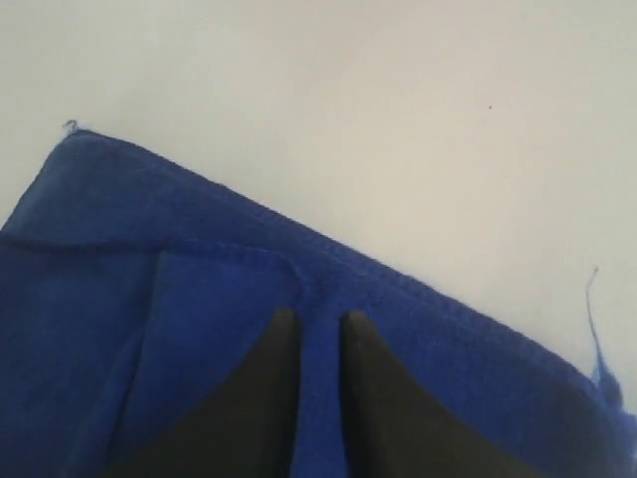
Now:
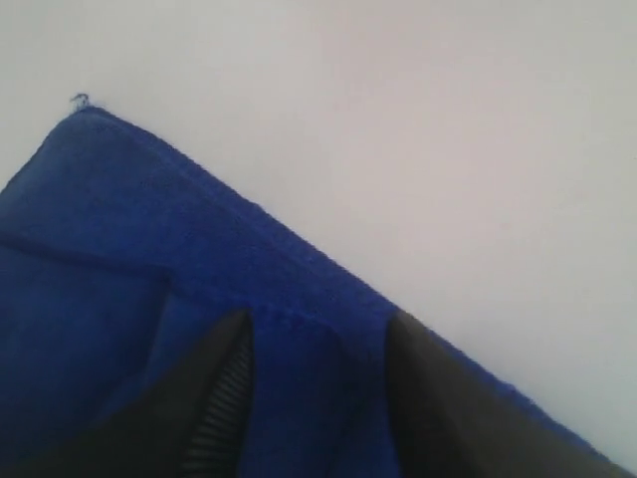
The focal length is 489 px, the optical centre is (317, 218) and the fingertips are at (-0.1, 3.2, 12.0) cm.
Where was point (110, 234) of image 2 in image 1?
[110, 225]
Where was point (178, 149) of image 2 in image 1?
[155, 153]
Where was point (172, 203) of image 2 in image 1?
[156, 193]
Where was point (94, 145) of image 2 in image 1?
[86, 160]
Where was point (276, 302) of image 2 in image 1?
[240, 244]
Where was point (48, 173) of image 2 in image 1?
[52, 188]
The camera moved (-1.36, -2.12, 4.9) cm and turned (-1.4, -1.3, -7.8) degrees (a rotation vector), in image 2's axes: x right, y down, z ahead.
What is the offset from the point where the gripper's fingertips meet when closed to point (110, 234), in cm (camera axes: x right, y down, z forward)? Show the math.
Match in image 1: (110, 225)
Lens distortion: small
Corrected for the turn = (110, 225) rotated by (1.4, 1.3, 7.8) degrees = (125, 186)
Disparity in y = 186 - 234 = -48 px
Pixels from centre = 186 - 218 = -32 px
Depth = (focal length * move down - pixels from centre * move ahead) / disparity = (489 * (-2.12) - (-32) * 4.9) / (-48) = (-1036.68 - (-156.8)) / (-48) = -879.88 / (-48) = 18.3 cm
Right of the camera = (x - centre x) * depth / focal length = (110 - 317) * 18.3 / 489 = -7.7 cm
Down from the camera = (y - centre y) * depth / focal length = (234 - 218) * 18.3 / 489 = 0.6 cm
Offset = (right, down, depth) - fingertips = (-7.7, 0.6, 18.3) - (-0.1, 3.2, 12.0) = (-7.6, -2.6, 6.3) cm
Between the fingers? no
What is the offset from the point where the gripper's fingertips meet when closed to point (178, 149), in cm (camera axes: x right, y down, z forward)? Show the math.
Match in image 1: (155, 153)
Lens distortion: small
Corrected for the turn = (155, 153) rotated by (1.4, 1.3, 7.8) degrees = (178, 121)
Disparity in y = 121 - 149 = -28 px
Pixels from centre = 121 - 218 = -97 px
Depth = (focal length * move down - pixels from centre * move ahead) / disparity = (489 * (-2.12) - (-97) * 4.9) / (-28) = (-1036.68 - (-475.3)) / (-28) = -561.38 / (-28) = 20.0 cm
Right of the camera = (x - centre x) * depth / focal length = (178 - 317) * 20.0 / 489 = -5.7 cm
Down from the camera = (y - centre y) * depth / focal length = (149 - 218) * 20.0 / 489 = -2.8 cm
Offset = (right, down, depth) - fingertips = (-5.7, -2.8, 20.0) - (-0.1, 3.2, 12.0) = (-5.6, -6.0, 8.0) cm
Between the fingers? no
